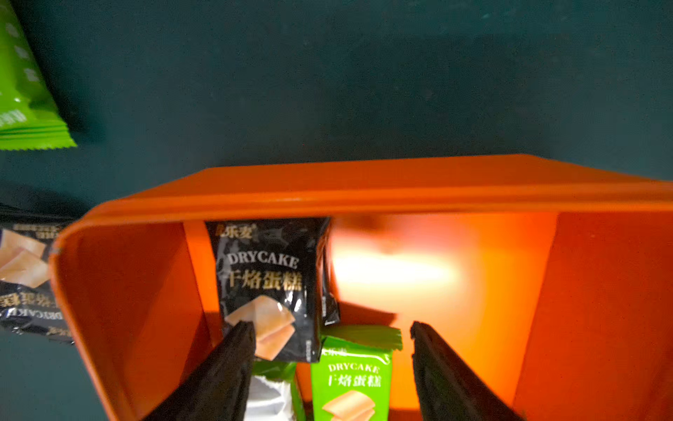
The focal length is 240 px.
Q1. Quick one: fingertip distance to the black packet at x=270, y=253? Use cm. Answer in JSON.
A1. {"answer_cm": 4.2}

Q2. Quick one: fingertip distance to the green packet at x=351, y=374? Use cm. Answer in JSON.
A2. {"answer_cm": 4.1}

